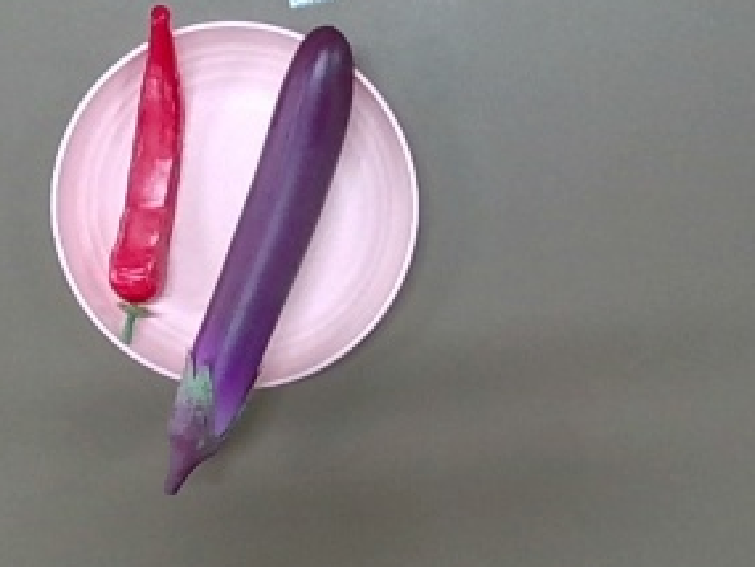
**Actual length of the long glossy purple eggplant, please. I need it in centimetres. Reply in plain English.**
24.9 centimetres, roughly.

